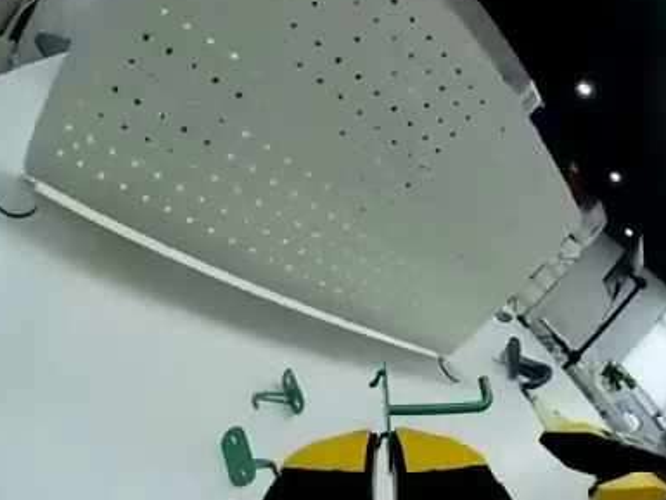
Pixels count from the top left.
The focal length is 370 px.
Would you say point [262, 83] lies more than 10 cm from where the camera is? Yes
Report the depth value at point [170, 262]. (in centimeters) 35.8 cm
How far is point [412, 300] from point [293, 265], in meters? 0.196 m
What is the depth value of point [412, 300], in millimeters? 517 mm
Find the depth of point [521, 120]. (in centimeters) 38.5 cm
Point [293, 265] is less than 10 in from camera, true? No
